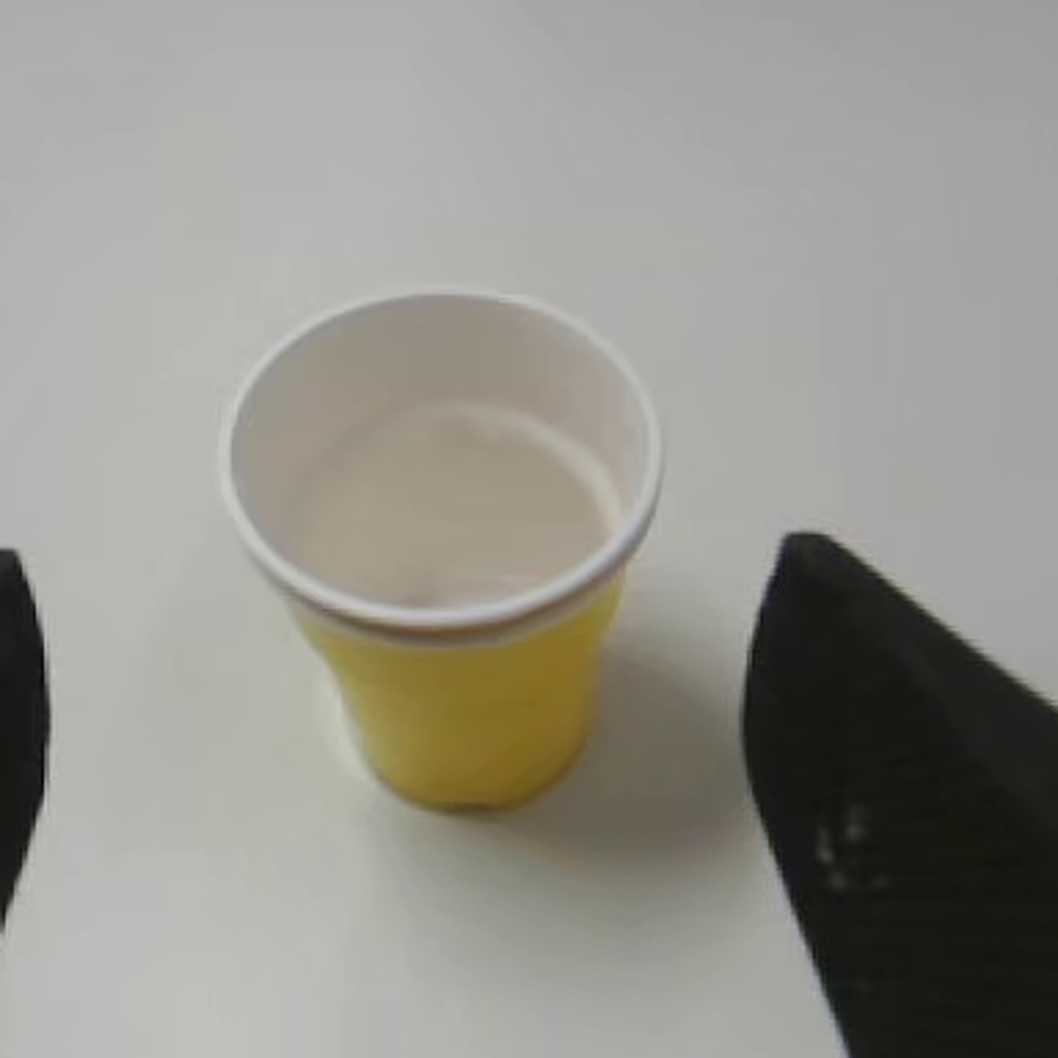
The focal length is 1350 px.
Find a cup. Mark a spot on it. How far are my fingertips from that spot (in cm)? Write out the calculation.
Where the fingertips would meet: pixel (403, 660), depth ≈ 12.1 cm
Cup: pixel (444, 455), depth ≈ 25.2 cm
Ahead = object depth - fingertip depth = 25.2 - 12.1 = 13.1 cm
Right of the fingertips ≈ 0.7 cm
Down from the fingertips ≈ -1.1 cm
Straight-line distance = √(ahead² + right² + down²) = √(13.1² + 0.7² + (-1.1)²) = 13.2 cm
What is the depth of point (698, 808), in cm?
24.8
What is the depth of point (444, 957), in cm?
23.4
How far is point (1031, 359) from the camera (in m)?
0.317
